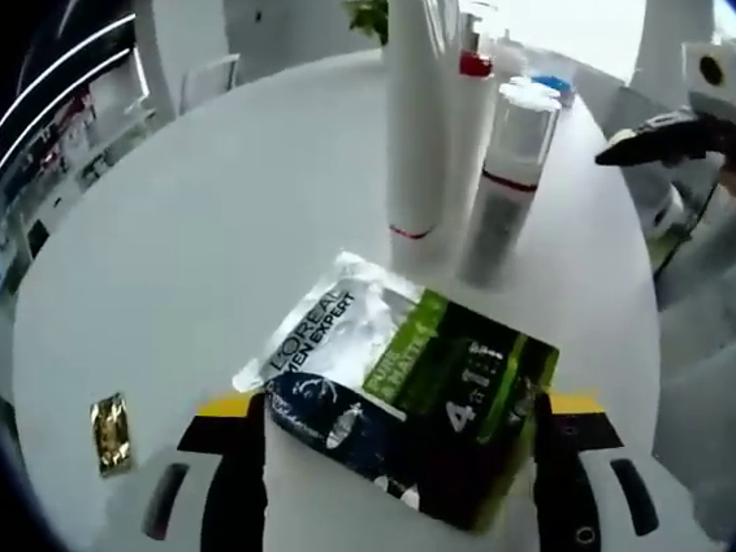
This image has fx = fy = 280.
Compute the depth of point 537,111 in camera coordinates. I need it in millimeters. 83 millimeters.
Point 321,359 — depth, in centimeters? 14.9 centimeters.
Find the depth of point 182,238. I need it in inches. 9.2 inches.
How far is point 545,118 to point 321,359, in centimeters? 16.5 centimeters.
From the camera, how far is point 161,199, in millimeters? 295 millimeters.
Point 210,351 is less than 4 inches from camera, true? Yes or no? No.
